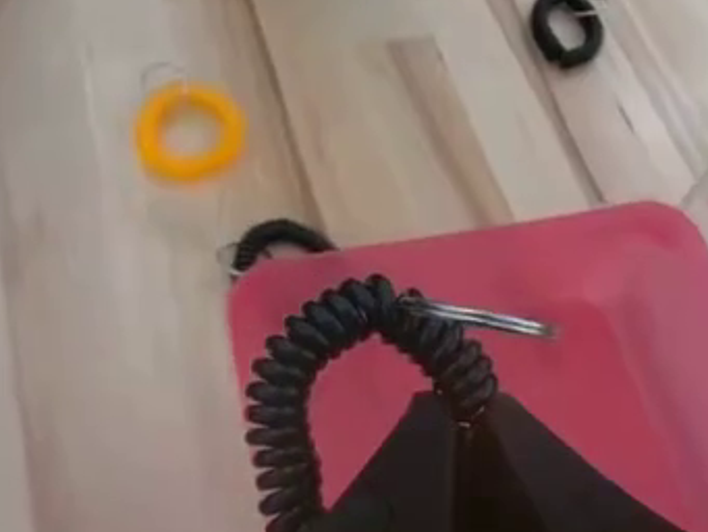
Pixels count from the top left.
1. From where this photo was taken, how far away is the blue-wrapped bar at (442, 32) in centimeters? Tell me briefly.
The camera can't see the blue-wrapped bar from here.
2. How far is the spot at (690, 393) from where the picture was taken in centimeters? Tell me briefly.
From the viewpoint of this photo, the spot at (690, 393) is 28 cm away.
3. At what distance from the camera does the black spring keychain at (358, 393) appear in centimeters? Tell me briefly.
The range from the camera to the black spring keychain at (358, 393) is 28 cm.
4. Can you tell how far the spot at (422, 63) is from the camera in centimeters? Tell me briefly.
The spot at (422, 63) has a depth from the camera of 37 cm.
